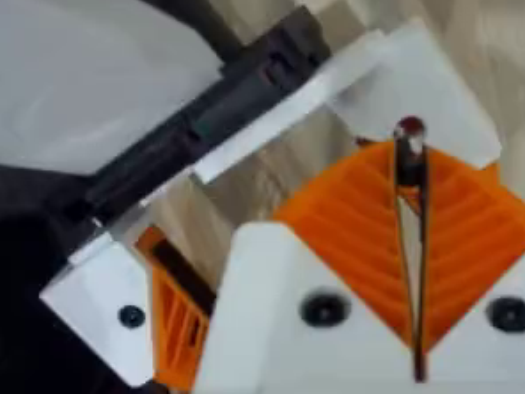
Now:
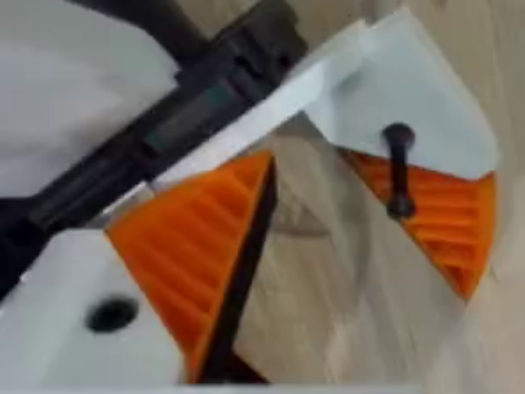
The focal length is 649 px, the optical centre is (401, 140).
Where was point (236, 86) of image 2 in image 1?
[272, 78]
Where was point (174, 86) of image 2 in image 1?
[219, 77]
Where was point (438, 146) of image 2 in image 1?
[448, 136]
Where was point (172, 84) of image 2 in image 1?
[217, 76]
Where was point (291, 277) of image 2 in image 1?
hidden
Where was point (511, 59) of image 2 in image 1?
[506, 81]
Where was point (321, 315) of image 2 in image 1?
hidden
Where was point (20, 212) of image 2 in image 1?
[79, 191]
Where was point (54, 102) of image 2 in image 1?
[123, 76]
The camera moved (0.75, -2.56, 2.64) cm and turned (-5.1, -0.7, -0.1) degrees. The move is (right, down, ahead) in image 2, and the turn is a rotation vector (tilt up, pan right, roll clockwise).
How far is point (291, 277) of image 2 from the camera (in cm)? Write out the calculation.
Same point in image 1: hidden, so can't triangulate
Estimated depth ≈ 42.3 cm
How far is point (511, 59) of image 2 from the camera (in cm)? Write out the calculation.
Same point in image 1: (506, 81)
Lens distortion: small
With the camera's turn undone = (506, 81) rotated by (5.1, 0.7, 0.1) degrees = (516, 22)
Disparity in y = 22 - 59 = -37 px
Pixels from centre = 22 - 140 = -118 px
Depth = (focal length × move down - pixels from centre × move ahead) / disparity = (649 × (-2.56) - (-118) × 2.64) / (-37) = (-1661.44 - (-311.52)) / (-37) = -1349.92 / (-37) = 36.5 cm
